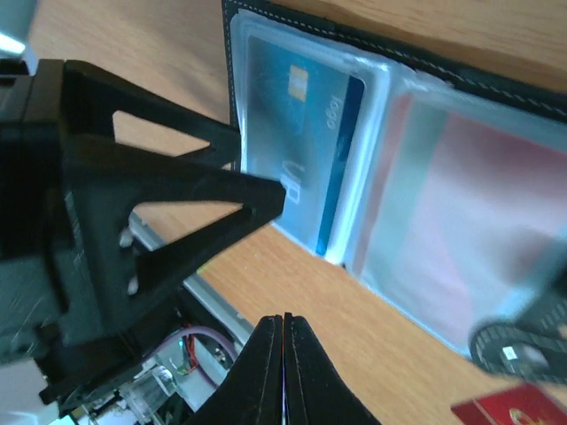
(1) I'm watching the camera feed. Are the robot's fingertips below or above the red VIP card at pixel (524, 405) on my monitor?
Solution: above
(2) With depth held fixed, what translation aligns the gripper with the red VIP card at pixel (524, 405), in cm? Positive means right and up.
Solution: 9.5, -5.5
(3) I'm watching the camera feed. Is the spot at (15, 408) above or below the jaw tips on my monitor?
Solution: below
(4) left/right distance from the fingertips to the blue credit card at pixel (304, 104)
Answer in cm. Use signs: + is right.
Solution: 0.8
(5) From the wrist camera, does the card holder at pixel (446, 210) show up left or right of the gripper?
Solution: right
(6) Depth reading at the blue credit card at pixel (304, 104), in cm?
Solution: 13.1
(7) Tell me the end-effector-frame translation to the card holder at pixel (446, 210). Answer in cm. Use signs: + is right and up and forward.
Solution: 5.2, 2.3, 2.9
